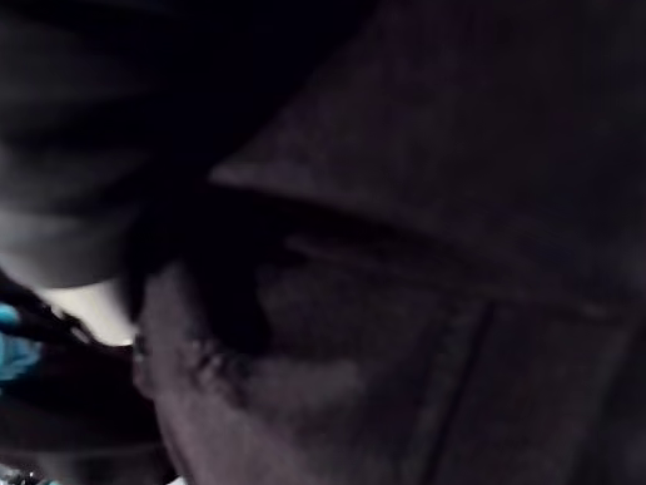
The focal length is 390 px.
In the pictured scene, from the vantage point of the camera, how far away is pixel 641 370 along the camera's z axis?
0.045 meters

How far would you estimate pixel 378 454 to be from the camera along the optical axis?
54mm

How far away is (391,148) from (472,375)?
0.037 meters

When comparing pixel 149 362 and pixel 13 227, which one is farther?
pixel 149 362

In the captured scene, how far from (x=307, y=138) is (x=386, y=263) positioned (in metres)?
0.023

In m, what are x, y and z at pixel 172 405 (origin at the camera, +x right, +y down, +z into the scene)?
(-0.034, 0.036, 0.085)

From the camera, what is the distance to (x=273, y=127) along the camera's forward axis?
6.3 centimetres

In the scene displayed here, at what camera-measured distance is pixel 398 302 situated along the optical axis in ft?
0.212

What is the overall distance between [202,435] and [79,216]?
48 mm

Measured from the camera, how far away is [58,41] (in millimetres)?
44

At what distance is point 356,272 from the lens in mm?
64

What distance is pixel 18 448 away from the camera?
97 millimetres

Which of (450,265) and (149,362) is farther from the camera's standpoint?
(149,362)

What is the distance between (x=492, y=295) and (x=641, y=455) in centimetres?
2.8

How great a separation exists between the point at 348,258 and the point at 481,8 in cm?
3.6

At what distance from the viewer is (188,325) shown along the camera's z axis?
0.255ft

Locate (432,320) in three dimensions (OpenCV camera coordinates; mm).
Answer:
(18, 13, 64)

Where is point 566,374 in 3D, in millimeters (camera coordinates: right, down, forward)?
(34, 19, 54)

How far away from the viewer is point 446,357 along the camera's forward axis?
61 mm

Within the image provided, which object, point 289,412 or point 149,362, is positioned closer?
point 289,412

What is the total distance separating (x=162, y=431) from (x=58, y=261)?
5.6 cm
